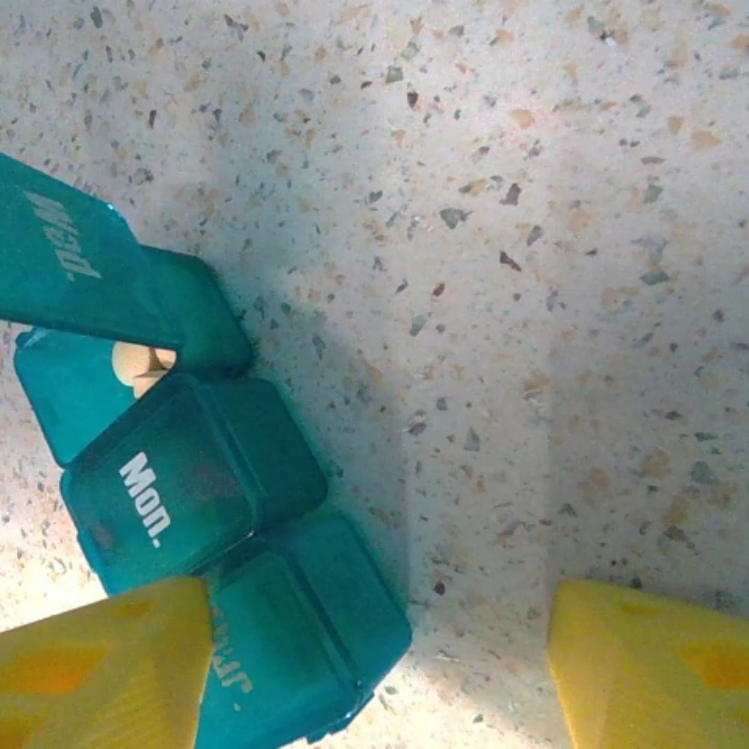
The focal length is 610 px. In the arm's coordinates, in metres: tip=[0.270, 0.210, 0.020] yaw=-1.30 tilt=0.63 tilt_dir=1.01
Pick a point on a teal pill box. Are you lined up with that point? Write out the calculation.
Teal pill box: at (301, 617)
Where the gripper would land, going straight down: (414, 582)
Gap right in the picture: about -0.009 m
Gap up in the picture: about 0.000 m
Picture right, in the arm's axes = (cos(yaw), sin(yaw)) = (cos(-1.30), sin(-1.30)) = (0.267, -0.964)
Picture up, in the arm's axes = (-sin(yaw), cos(yaw)) = (0.964, 0.267)
Move = gap right * picture right + gap up * picture up = -0.009 * (0.267, -0.964) + 0.000 * (0.964, 0.267) = (-0.002, 0.009) m
Target = tip + move = (0.270, 0.210) + (-0.002, 0.009) = (0.268, 0.219) m
Distance to move = sqrt((-0.002)^2 + 0.009^2) = 0.009 m
Lined up (within 0.02 m)? 0.009 < 0.02, so yes
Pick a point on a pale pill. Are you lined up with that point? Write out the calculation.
Pale pill: at (134, 370)
Where the gripper would land, going straight down: (414, 582)
Gap right in the picture: about -0.048 m
Gap up in the picture: about 0.037 m
Picture right, in the arm's axes = (cos(yaw), sin(yaw)) = (cos(-1.30), sin(-1.30)) = (0.267, -0.964)
Picture up, in the arm's axes = (-sin(yaw), cos(yaw)) = (0.964, 0.267)
Move = gap right * picture right + gap up * picture up = -0.048 * (0.267, -0.964) + 0.037 * (0.964, 0.267) = (0.023, 0.056) m
Target = tip + move = (0.270, 0.210) + (0.023, 0.056) = (0.293, 0.266) m
Distance to move = sqrt(0.023^2 + 0.056^2) = 0.061 m
Lined up (within 0.02 m)? 0.061 >= 0.02, so no
